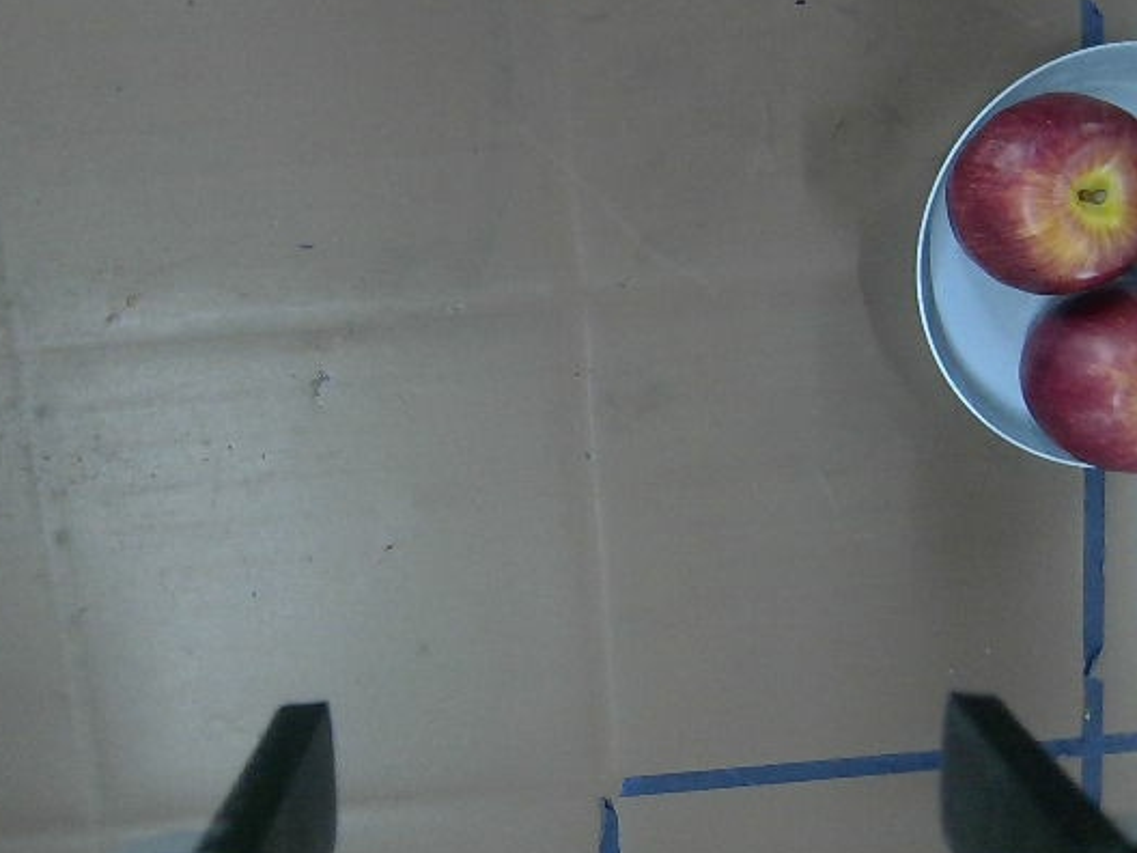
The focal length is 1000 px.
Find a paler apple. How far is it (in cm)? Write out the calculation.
Position in the image: (1058, 190)
Opposite edges: (1059, 93), (1059, 291)
Apparent span = 291 − 93 = 198 px
Actual span ≈ 7.5 cm
Depth = focal length × actual span ÷ apparent span = 1000 × 7.5 ÷ 198 = 37.9 cm
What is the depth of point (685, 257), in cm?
44.2
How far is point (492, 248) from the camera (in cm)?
44.0
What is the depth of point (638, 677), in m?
0.470
